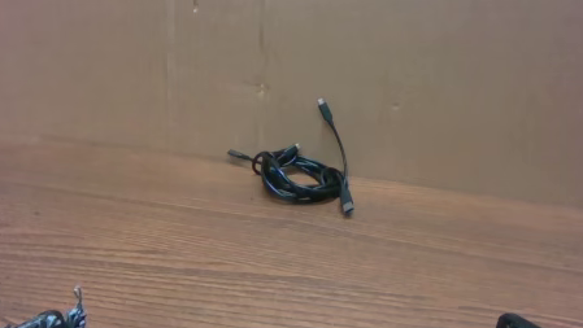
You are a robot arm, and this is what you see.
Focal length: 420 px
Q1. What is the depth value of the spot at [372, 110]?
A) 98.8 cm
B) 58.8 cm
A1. B)

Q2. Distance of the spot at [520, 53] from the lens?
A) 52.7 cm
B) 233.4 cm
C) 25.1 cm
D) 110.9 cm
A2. A)

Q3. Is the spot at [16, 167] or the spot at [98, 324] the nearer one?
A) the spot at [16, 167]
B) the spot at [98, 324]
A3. B)

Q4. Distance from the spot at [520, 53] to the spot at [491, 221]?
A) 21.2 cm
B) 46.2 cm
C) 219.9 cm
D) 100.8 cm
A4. A)

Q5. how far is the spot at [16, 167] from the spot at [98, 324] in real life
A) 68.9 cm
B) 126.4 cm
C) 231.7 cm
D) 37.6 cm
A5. D)

